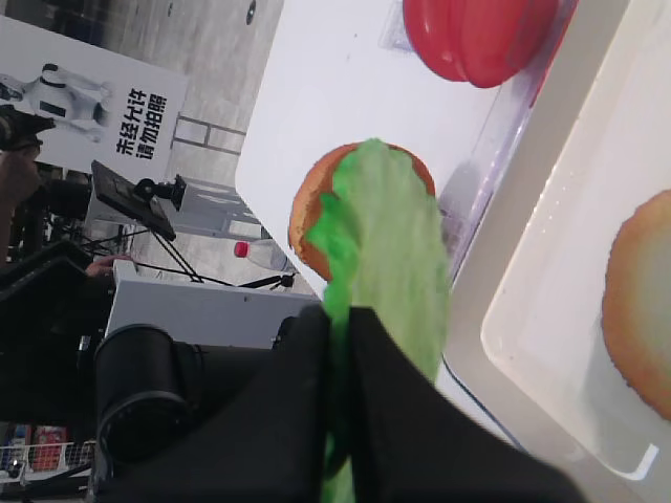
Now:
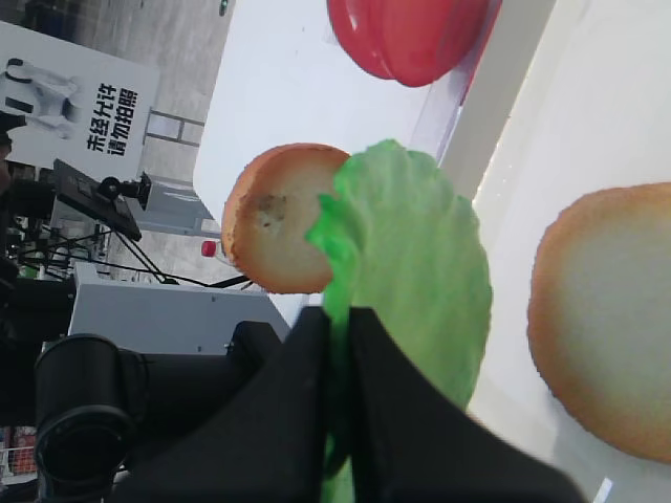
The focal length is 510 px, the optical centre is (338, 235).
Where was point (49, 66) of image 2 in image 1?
[83, 71]
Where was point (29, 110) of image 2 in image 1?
[63, 114]
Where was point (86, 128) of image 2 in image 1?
[116, 132]
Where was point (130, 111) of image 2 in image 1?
[159, 116]
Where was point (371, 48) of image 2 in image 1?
[445, 50]
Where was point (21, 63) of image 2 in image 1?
[56, 68]
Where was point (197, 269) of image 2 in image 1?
[218, 271]
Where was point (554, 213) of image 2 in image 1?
[629, 209]
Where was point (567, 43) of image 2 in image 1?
[639, 47]
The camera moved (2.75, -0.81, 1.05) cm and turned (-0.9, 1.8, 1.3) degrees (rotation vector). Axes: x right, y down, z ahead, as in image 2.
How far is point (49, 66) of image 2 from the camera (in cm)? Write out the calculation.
Match in image 1: (83, 71)
Lens distortion: small
Corrected for the turn = (83, 71) rotated by (0.9, -1.8, -1.3) degrees = (57, 65)
Parallax in x = 57 − 49 = 8 px, too small to triangulate
Depth ≈ 216.6 cm
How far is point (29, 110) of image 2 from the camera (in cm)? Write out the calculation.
Match in image 1: (63, 114)
Lens distortion: small
Corrected for the turn = (63, 114) rotated by (0.9, -1.8, -1.3) degrees = (38, 110)
Parallax in x = 38 − 29 = 9 px, too small to triangulate
Depth ≈ 216.9 cm
